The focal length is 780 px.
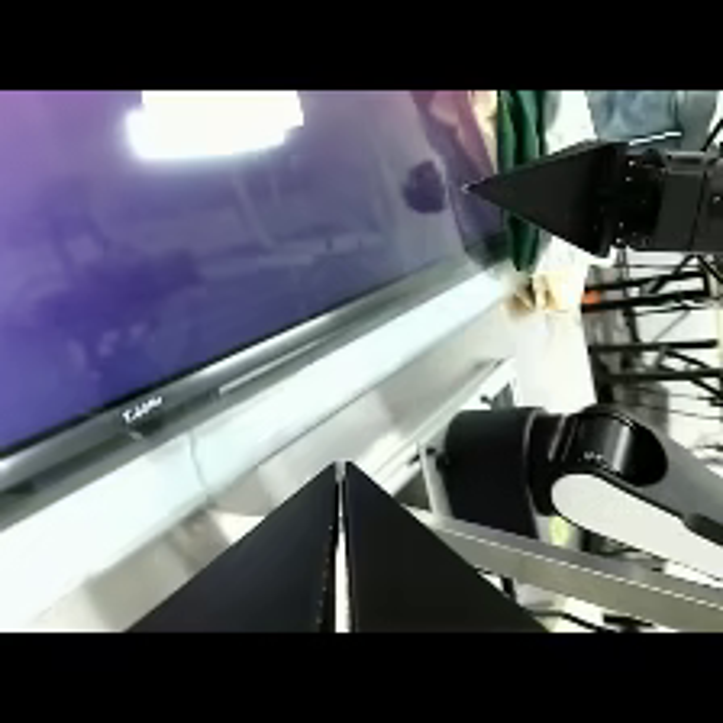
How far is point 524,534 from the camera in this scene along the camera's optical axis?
62.5cm

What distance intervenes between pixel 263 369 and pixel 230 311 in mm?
46

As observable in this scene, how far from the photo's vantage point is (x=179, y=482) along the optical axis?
16.59 inches

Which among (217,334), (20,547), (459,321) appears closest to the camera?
(20,547)

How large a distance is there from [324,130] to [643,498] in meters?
0.364

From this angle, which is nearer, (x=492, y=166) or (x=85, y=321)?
(x=85, y=321)

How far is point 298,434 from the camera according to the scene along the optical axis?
1.680 ft

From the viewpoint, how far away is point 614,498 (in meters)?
0.571

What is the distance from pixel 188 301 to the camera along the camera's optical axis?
0.465 metres

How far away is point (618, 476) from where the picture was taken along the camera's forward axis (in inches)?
22.53

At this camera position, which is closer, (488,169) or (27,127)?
(27,127)

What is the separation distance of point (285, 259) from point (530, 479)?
0.260m

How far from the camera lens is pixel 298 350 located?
55.1 centimetres

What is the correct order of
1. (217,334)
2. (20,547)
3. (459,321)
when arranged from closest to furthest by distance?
(20,547) → (217,334) → (459,321)

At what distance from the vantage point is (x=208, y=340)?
1.560ft

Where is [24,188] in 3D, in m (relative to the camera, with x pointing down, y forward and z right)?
(-0.089, 0.373, -0.151)

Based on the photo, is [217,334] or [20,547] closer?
[20,547]

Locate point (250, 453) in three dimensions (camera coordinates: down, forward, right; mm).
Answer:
(48, 470, -53)

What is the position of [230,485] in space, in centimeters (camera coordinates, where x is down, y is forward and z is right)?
(6.6, 45.7, -6.3)

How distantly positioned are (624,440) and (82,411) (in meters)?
0.400

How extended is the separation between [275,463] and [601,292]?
260.8cm

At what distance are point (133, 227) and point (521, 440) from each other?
0.347m

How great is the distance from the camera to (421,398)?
68.3 cm
